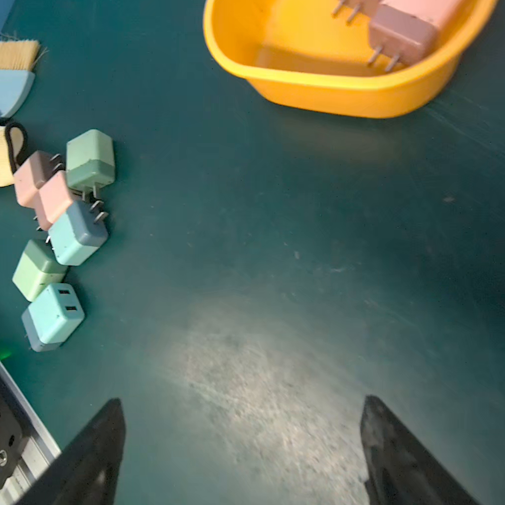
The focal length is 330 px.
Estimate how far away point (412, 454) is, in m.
0.078
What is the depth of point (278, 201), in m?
0.253
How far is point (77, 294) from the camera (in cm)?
32.9
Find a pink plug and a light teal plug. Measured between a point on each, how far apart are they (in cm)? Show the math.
Pink plug: at (418, 9), depth ≈ 20.2 cm
Light teal plug: at (91, 160), depth ≈ 31.3 cm
Difference in the image plane ≈ 25.3 cm
Depth difference = 31.3 - 20.2 = 11.1 cm
Distance = sqrt(difference in the image plane^2 + depth difference^2) = sqrt(25.3^2 + 11.1^2) = 27.6 cm
